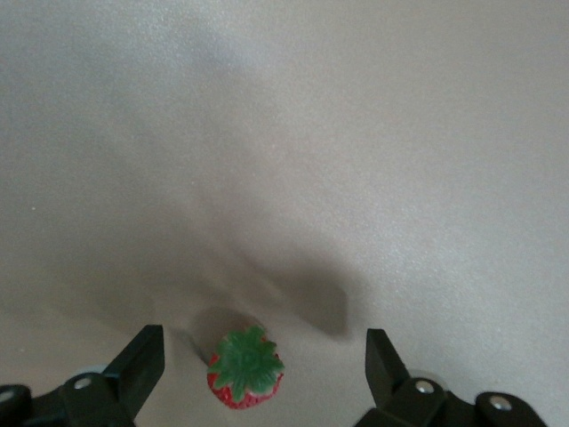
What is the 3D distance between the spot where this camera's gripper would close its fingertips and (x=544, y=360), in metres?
0.14

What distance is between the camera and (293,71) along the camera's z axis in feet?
0.46

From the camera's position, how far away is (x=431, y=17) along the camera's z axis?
5.49 inches

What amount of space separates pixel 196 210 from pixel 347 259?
0.227 feet

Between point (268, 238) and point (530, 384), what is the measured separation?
15.0 centimetres

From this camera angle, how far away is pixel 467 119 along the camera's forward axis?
0.482 ft

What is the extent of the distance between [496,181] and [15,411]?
19.0cm

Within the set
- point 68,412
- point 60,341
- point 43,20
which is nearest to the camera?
point 68,412

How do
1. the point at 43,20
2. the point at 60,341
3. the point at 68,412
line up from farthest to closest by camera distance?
the point at 60,341 > the point at 43,20 > the point at 68,412

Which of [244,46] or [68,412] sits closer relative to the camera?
[68,412]

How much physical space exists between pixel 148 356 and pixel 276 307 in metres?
0.06

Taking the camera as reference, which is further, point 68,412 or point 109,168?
point 109,168

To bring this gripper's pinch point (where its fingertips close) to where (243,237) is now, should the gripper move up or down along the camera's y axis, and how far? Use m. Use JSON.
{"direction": "up", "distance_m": 0.054}

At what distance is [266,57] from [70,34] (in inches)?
3.02

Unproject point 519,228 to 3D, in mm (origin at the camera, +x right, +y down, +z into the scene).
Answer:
(106, 5, 157)

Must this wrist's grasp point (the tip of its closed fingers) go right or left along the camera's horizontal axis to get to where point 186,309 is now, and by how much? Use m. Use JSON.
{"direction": "left", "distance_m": 0.035}

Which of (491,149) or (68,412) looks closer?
(68,412)

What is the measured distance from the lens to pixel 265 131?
14.3 cm

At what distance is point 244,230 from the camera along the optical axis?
0.15 m

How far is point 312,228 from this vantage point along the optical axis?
0.15m

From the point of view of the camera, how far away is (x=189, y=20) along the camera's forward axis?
0.443 feet

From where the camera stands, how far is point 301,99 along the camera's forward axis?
0.466ft

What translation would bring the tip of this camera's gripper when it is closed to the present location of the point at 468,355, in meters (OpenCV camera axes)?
(0.098, 0.005, 0.001)

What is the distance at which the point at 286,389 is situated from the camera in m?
0.16

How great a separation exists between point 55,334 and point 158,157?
9.2 centimetres

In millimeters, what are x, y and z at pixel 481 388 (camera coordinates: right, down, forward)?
(96, 85, 169)

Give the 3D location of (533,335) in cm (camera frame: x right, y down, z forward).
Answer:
(12.0, 5.8, 16.6)
